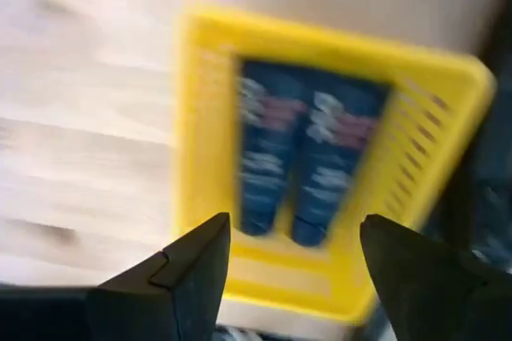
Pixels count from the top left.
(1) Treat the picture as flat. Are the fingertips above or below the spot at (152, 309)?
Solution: above
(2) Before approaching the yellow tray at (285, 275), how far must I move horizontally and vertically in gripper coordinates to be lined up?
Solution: right by 0.8 centimeters; down by 12.4 centimeters
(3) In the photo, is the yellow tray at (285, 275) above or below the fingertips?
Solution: below
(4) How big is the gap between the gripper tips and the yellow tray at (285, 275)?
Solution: 17.5 centimeters
